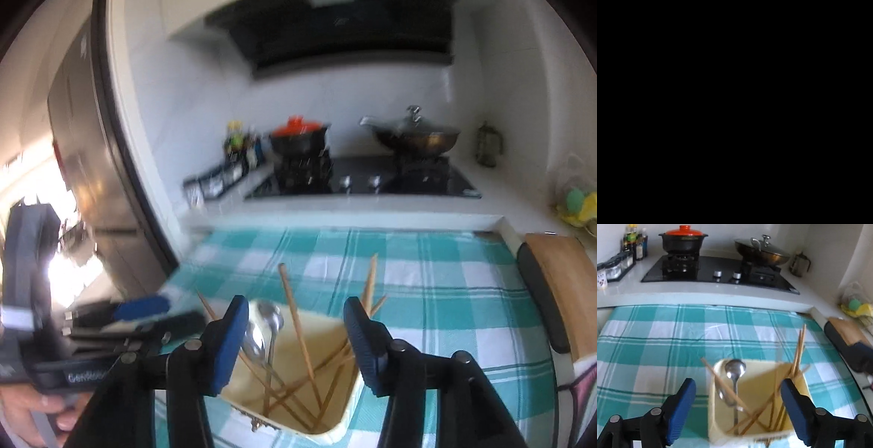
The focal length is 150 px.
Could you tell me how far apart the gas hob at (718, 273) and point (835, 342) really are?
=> 22.5 in.
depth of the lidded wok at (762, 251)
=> 24.4 in.
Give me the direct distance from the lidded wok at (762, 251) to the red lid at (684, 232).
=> 14.8 in.
